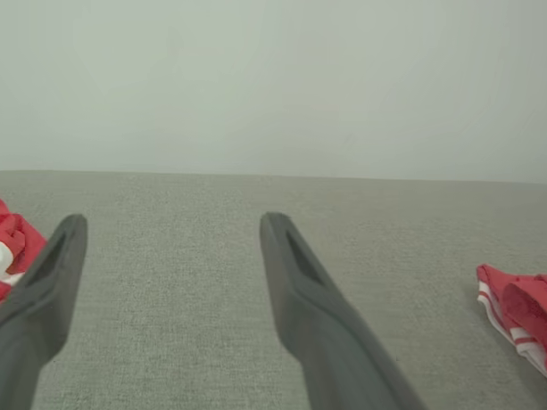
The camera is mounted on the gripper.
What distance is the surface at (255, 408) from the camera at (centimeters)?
22.6 cm.
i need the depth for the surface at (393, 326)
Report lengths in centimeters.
29.4 cm.
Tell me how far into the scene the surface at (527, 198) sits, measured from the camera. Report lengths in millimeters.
529 mm.
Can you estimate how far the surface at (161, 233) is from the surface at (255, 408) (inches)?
6.6 in.
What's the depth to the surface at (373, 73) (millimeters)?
653 mm.
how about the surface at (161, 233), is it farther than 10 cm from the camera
Yep.
